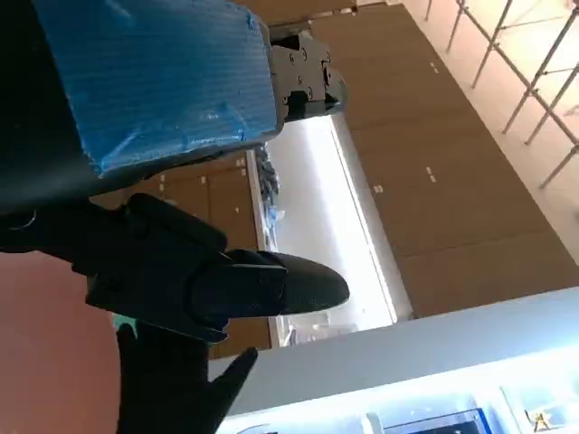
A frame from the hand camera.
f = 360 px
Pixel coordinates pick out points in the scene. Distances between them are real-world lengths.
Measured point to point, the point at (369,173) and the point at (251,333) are 3.8ft apart.
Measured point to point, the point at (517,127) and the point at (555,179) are 1.6ft apart.
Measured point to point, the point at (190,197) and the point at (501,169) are 6.0ft apart.
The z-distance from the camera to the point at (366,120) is 7.7ft.
